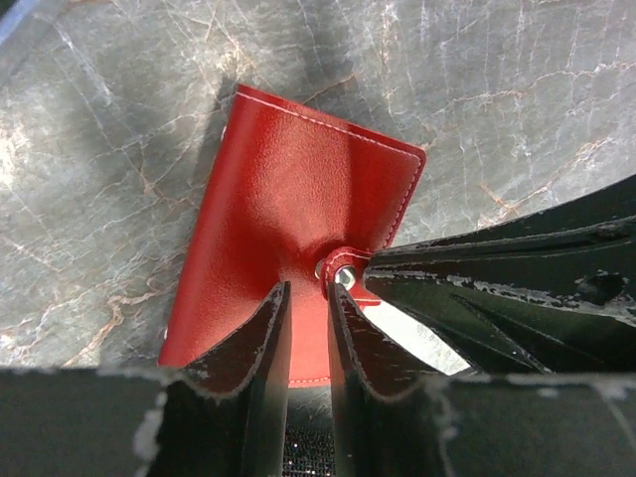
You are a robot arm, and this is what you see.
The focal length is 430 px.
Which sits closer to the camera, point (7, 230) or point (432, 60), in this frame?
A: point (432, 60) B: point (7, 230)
B: point (7, 230)
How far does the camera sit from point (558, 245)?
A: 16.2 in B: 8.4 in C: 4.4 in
C: 4.4 in
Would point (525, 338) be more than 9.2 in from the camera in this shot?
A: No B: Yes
A: No
